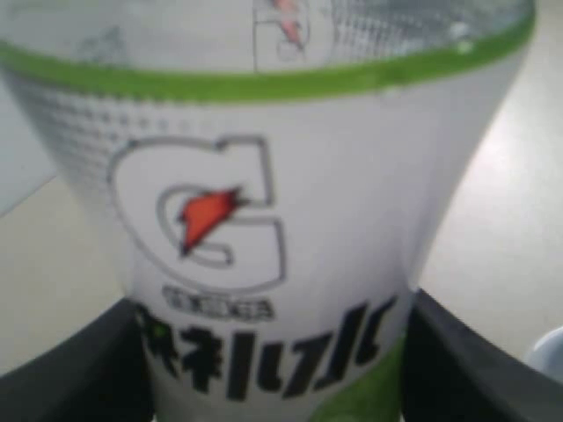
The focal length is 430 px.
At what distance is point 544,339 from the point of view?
0.515ft

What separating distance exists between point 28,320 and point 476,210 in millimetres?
236

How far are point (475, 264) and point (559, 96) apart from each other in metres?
0.184

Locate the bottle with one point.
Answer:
(265, 221)

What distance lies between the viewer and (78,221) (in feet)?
0.967

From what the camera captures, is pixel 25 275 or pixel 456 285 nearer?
pixel 456 285

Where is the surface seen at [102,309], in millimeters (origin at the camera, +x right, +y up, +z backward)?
(-89, -59, -219)

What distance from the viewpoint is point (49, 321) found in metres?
0.220

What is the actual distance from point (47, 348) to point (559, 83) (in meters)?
0.367

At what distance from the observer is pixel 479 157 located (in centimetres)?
26.1

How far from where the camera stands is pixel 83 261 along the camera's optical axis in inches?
10.09

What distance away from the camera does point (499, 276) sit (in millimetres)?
186

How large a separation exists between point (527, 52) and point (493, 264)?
0.249 m

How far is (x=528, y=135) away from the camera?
27.1 centimetres

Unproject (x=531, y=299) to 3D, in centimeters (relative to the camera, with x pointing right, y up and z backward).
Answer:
(10.0, -4.3, -17.3)

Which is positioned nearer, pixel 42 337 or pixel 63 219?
pixel 42 337

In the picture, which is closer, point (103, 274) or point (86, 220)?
point (103, 274)

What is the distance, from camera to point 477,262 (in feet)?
0.638
